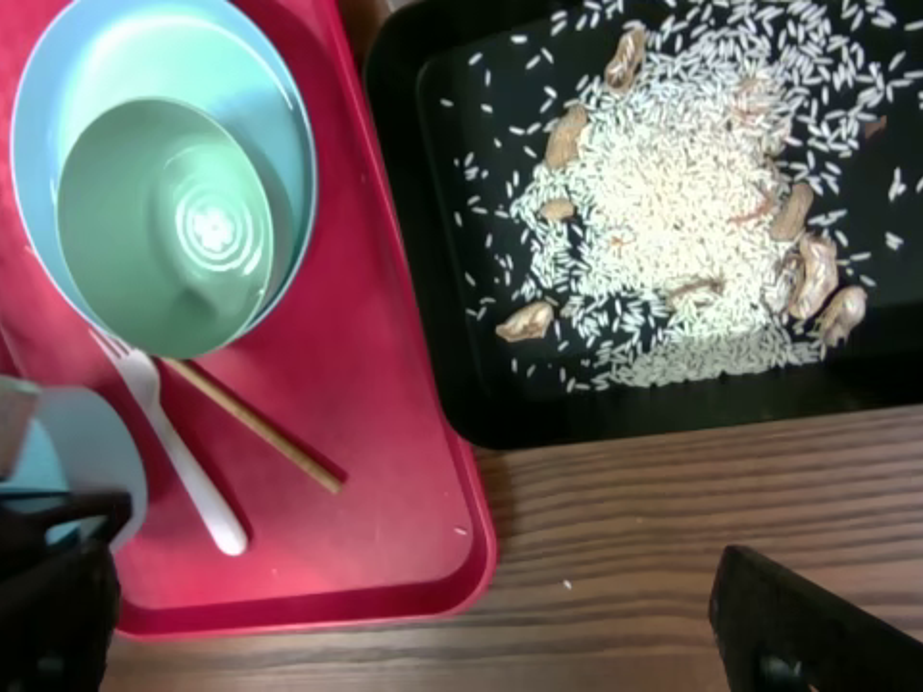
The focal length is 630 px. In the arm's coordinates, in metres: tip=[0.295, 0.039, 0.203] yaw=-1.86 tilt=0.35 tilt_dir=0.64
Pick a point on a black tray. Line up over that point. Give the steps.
Black tray: pixel (912, 362)
Where the gripper would land: (541, 325)
Error right in the image ≈ 0.149 m
Error up in the image ≈ -0.005 m
Image right, in the arm's axes = (cos(yaw), sin(yaw)) = (cos(-1.86), sin(-1.86)) = (-0.285, -0.958)
Image up, in the arm's axes = (-sin(yaw), cos(yaw)) = (0.958, -0.285)
Move = error right * image right + error up * image up = 0.149 * (-0.285, -0.958) + (-0.005) * (0.958, -0.285) = (-0.047, -0.141) m
Goal = tip + move = (0.295, 0.039) + (-0.047, -0.141) = (0.248, -0.102) m
Length of the move = sqrt((-0.047)^2 + (-0.141)^2) = 0.149 m
Lined up before moving (within 0.02 m)? 0.149 >= 0.02, so no
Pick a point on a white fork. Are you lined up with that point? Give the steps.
White fork: pixel (191, 471)
Where the gripper would land: (541, 325)
Error right in the image ≈ -0.199 m
Error up in the image ≈ -0.101 m
Image right, in the arm's axes = (cos(yaw), sin(yaw)) = (cos(-1.86), sin(-1.86)) = (-0.285, -0.958)
Image up, in the arm's axes = (-sin(yaw), cos(yaw)) = (0.958, -0.285)
Move = error right * image right + error up * image up = -0.199 * (-0.285, -0.958) + (-0.101) * (0.958, -0.285) = (-0.040, 0.219) m
Goal = tip + move = (0.295, 0.039) + (-0.040, 0.219) = (0.255, 0.258) m
Length of the move = sqrt((-0.040)^2 + 0.219^2) = 0.223 m
Lined up (within 0.02 m)? 0.223 >= 0.02, so no
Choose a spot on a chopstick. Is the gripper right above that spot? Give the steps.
Chopstick: pixel (208, 387)
Where the gripper would land: (541, 325)
Error right in the image ≈ -0.183 m
Error up in the image ≈ -0.047 m
Image right, in the arm's axes = (cos(yaw), sin(yaw)) = (cos(-1.86), sin(-1.86)) = (-0.285, -0.958)
Image up, in the arm's axes = (-sin(yaw), cos(yaw)) = (0.958, -0.285)
Move = error right * image right + error up * image up = -0.183 * (-0.285, -0.958) + (-0.047) * (0.958, -0.285) = (0.007, 0.189) m
Goal = tip + move = (0.295, 0.039) + (0.007, 0.189) = (0.302, 0.228) m
Length of the move = sqrt(0.007^2 + 0.189^2) = 0.189 m
Lined up (within 0.02 m)? 0.189 >= 0.02, so no
